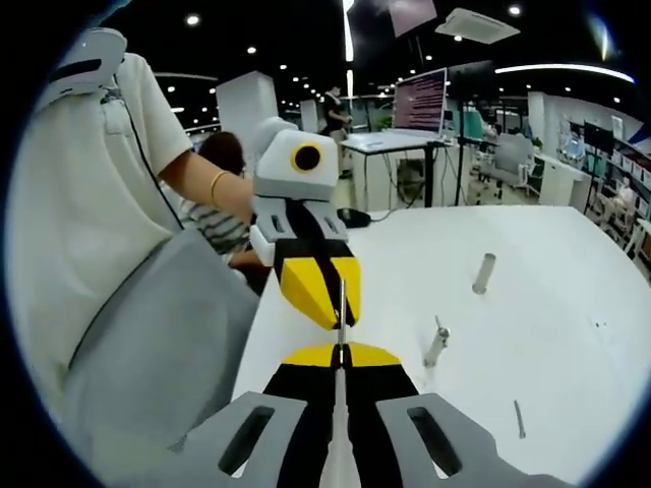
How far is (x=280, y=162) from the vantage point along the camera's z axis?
16.5 cm

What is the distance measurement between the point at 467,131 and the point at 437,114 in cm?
126.9

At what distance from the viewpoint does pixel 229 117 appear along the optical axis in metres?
3.362

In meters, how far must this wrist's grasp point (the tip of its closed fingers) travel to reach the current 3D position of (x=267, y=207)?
0.122

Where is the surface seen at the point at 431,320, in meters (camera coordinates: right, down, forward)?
(0.127, 0.096, 0.256)

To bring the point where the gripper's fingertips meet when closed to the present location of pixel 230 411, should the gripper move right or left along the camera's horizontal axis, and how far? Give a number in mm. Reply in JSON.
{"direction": "left", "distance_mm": 35}

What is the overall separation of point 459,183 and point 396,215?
1564 mm

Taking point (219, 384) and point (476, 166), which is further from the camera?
point (476, 166)

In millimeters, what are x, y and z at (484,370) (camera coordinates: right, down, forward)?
(172, 142, 176)

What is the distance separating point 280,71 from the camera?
343.4 cm

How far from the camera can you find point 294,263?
0.416 ft

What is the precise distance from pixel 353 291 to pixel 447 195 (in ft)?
7.083

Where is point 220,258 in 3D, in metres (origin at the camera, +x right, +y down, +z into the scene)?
(-0.177, 0.015, 0.297)

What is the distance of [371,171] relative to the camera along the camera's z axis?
188.3 centimetres

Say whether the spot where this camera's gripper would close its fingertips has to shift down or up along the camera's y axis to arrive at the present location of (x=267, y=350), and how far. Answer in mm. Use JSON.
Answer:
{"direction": "down", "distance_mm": 68}

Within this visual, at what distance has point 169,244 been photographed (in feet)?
0.742

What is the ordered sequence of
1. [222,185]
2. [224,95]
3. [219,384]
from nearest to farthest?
1. [219,384]
2. [222,185]
3. [224,95]

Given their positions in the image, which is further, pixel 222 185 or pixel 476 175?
pixel 476 175

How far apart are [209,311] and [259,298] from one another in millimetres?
107

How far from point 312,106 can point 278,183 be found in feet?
18.824

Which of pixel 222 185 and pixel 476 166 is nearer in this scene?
pixel 222 185

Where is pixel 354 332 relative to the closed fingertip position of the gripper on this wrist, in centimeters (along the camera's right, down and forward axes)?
(1.9, 4.5, 13.3)

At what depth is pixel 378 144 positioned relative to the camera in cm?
55.1

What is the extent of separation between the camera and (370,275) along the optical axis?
0.349m

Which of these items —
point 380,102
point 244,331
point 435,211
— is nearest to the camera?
point 244,331

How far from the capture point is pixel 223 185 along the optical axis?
26.5 centimetres

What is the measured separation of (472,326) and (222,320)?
0.342 meters
